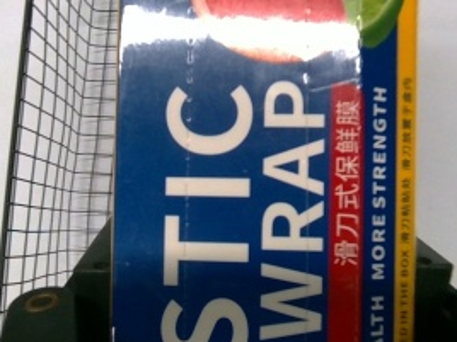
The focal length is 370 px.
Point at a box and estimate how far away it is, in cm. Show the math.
Pixel: (263, 262)
Edge pixels: (115, 204), (413, 204)
Apparent size = 413 - 115 = 298 px
Physical size ≈ 5.2 cm
Distance from the camera = focal length · physical size / apparent size = 370 · 5.2 / 298 = 6.5 cm
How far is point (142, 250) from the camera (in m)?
0.066
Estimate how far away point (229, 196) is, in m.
0.066
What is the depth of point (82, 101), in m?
0.263
